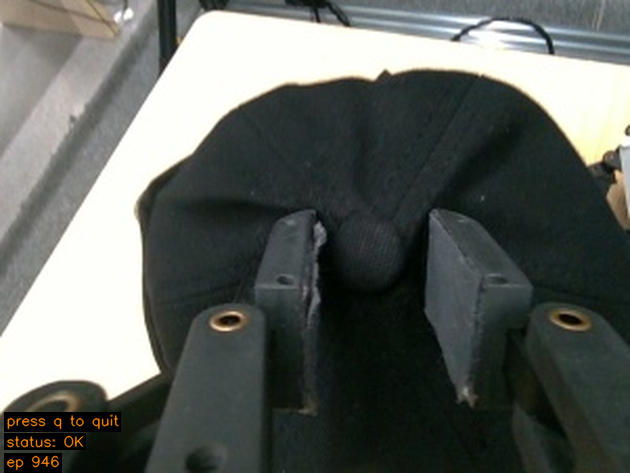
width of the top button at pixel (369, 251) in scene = 1.7 centimetres
